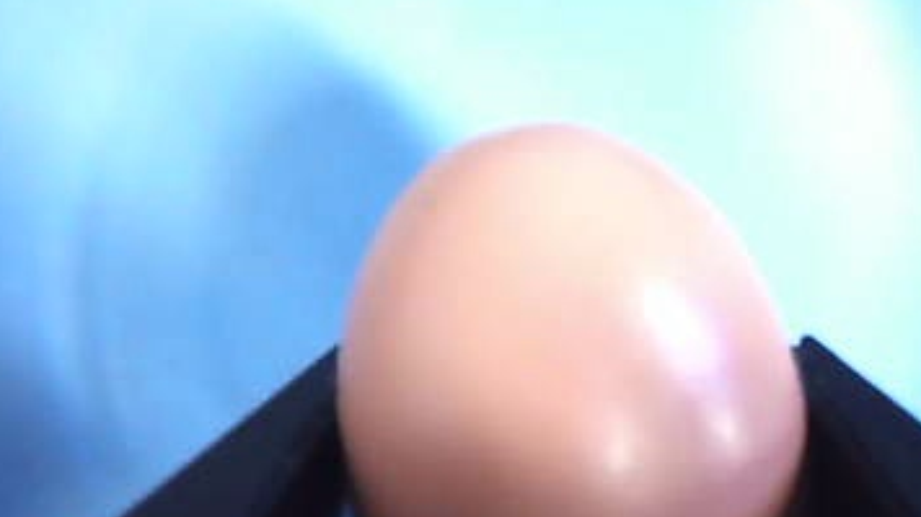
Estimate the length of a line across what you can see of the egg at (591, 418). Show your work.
Actual span ≈ 4.0 cm
Edges: (342, 418), (805, 418)
Apparent span = 805 - 342 = 463 px
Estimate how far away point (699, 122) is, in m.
0.239
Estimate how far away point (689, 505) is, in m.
0.091
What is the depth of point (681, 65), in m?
0.241
